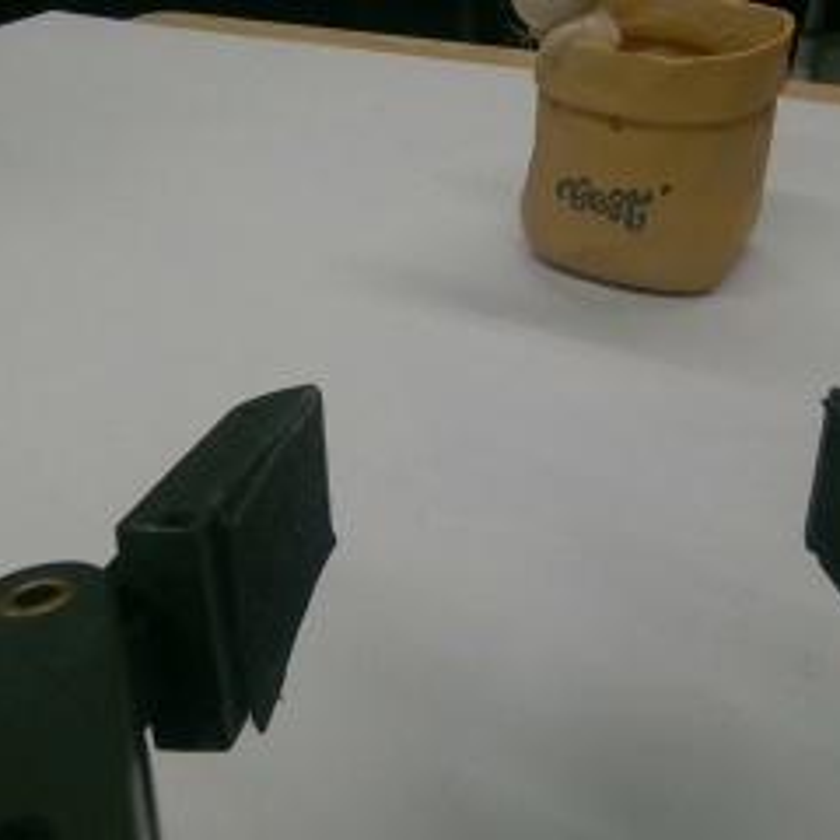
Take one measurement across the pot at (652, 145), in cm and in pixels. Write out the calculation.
Actual size ≈ 7.3 cm
Edges: (536, 128), (769, 154)
Size in pixels = √((769 - 536)² + (154 - 128)²) = 234 px
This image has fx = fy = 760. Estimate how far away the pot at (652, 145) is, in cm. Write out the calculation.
Depth = focal length × actual size / size in pixels = 760 × 7.3 / 234 = 23.7 cm
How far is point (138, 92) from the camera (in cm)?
44.5
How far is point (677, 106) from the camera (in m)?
0.214
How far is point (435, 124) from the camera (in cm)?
38.9
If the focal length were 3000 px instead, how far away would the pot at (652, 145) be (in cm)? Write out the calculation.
Depth = focal length × actual size / size in pixels = 3000 × 7.3 / 234 = 93.6 cm
